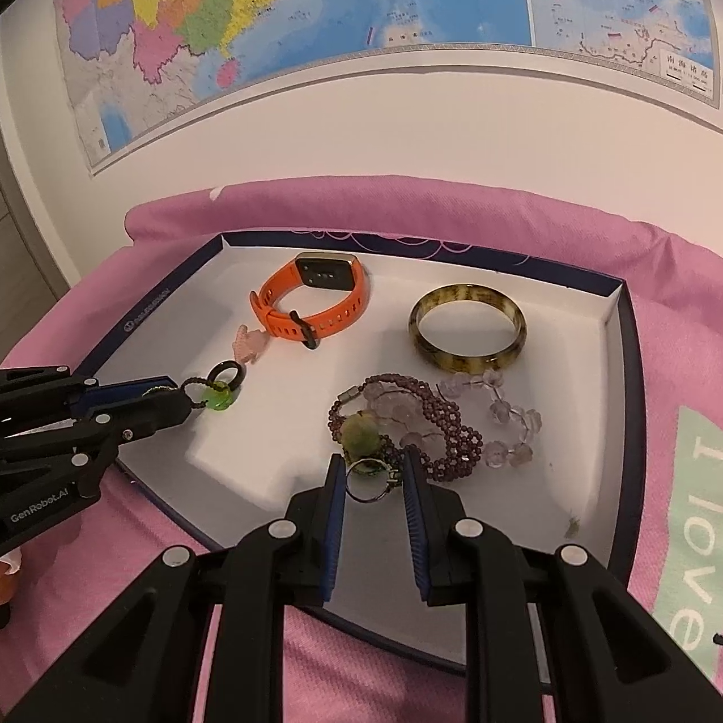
1. in camera coordinates (x right, y down, z forward), what is the position of the pale pink charm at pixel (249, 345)? use inches.
[-2.8, -0.7, 7.4]
2. xyz of the orange watch relative to the camera, in inches, axes x right, y down, z forward.
[-0.8, -2.6, 8.1]
